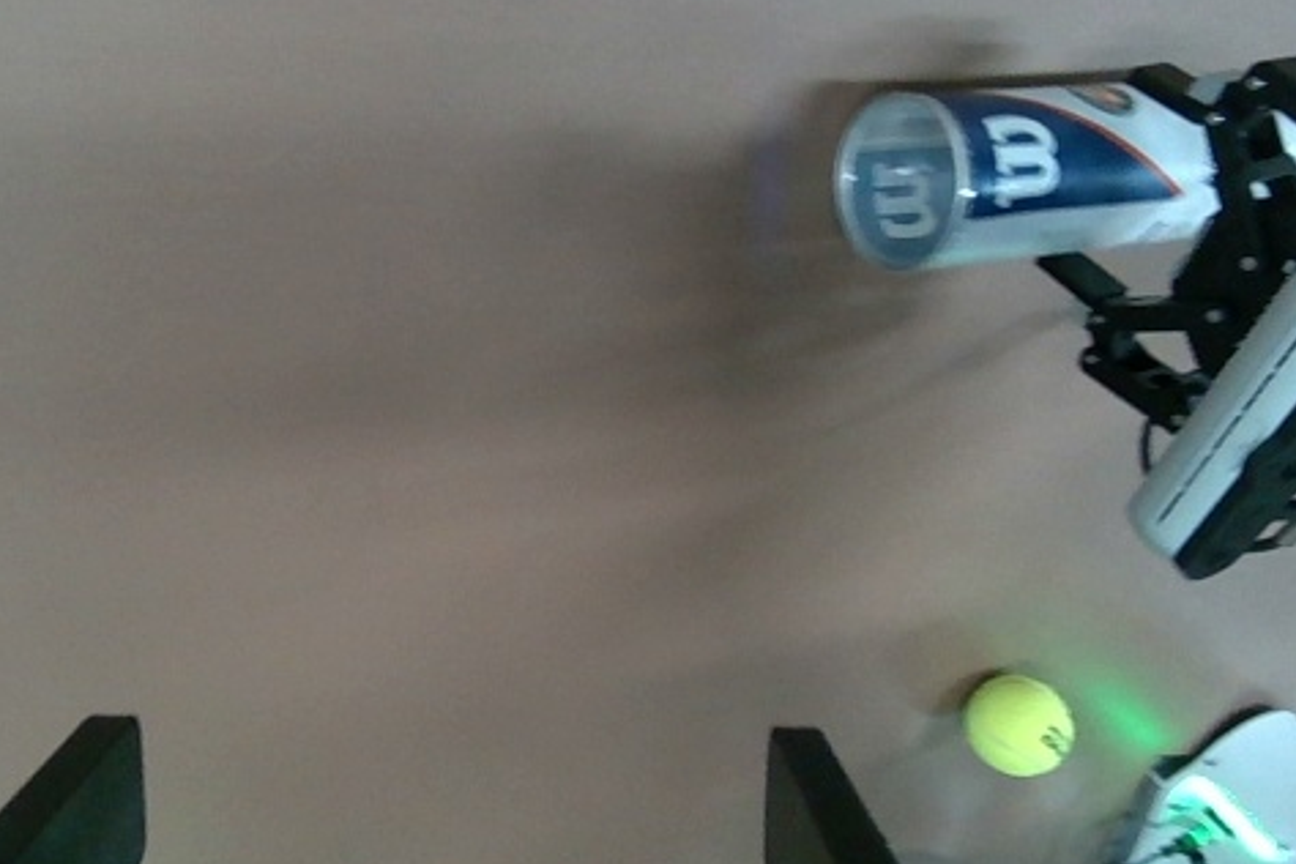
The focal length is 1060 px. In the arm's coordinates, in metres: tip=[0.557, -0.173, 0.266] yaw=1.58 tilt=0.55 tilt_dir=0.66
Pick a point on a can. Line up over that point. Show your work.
Can: pixel (955, 179)
Going straight down, the gripper lands at: (233, 216)
Offset right in the image ≈ 0.250 m
Offset up in the image ≈ 0.006 m
Image right, in the arm's axes = (cos(yaw), sin(yaw)) = (cos(1.58), sin(1.58)) = (-0.009, 1.000)
Image up, in the arm's axes = (-sin(yaw), cos(yaw)) = (-1.000, -0.009)
Move = offset right × image right + offset up × image up = 0.250 × (-0.009, 1.000) + 0.006 × (-1.000, -0.009) = (-0.008, 0.250) m
Goal = tip + move = (0.557, -0.173) + (-0.008, 0.250) = (0.549, 0.077) m
Distance to move = √((-0.008)² + 0.250²) = 0.250 m
Lined up before the move (within 0.02 m)? 0.250 ≥ 0.02, so no
